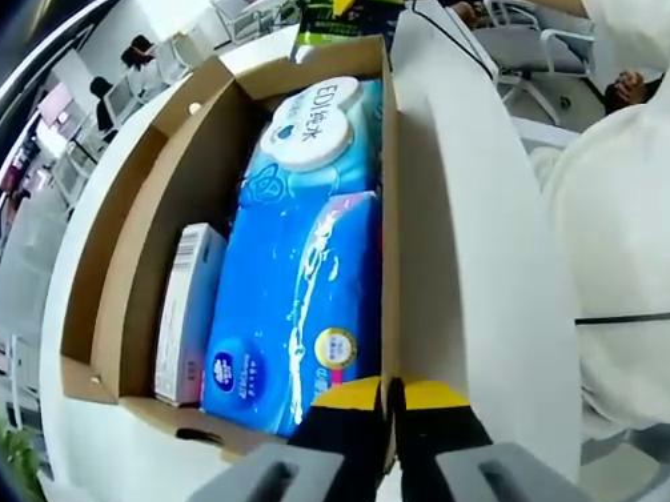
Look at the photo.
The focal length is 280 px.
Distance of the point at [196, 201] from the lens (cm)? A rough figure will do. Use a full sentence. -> The estimated depth of the point at [196, 201] from the camera is 20 centimetres.
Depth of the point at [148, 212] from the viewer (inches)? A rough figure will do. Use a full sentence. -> The estimated depth of the point at [148, 212] from the camera is 7 inches.
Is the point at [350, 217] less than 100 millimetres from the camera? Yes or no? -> No
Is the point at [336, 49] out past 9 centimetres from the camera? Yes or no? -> Yes
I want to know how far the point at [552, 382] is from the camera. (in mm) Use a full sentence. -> The camera sees the point at [552, 382] at a depth of 121 millimetres.
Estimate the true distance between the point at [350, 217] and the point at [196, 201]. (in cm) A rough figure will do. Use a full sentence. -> Taking depth into account, the point at [350, 217] and the point at [196, 201] are 13 centimetres apart.
